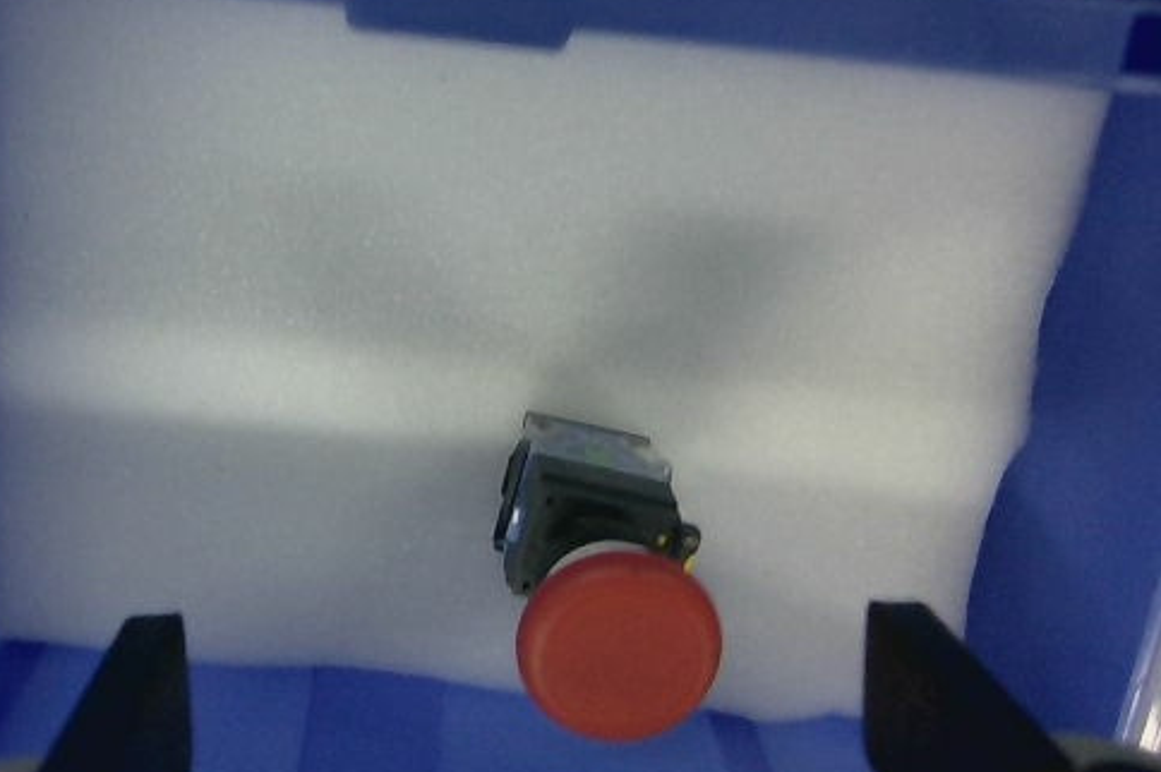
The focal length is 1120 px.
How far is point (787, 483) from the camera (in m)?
0.284
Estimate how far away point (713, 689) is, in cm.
29.7
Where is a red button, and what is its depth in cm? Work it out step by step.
Pixel: (620, 629)
Opposite edges: (519, 646), (720, 646)
Span in the image = 720 − 519 = 201 px
Physical span ≈ 4.1 cm
Distance from the camera = focal length × physical span ÷ span in the image = 1120 × 4.1 ÷ 201 = 22.8 cm
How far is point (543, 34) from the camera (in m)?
0.151
